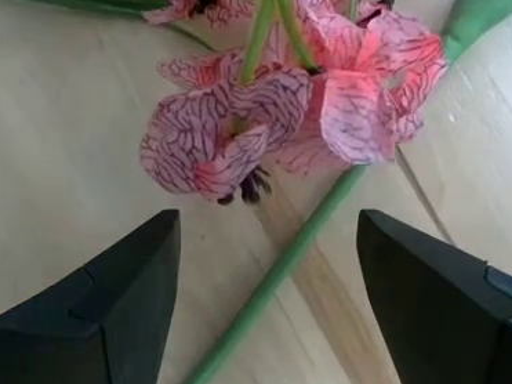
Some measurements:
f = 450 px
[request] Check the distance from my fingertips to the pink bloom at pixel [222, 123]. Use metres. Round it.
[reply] 0.04 m
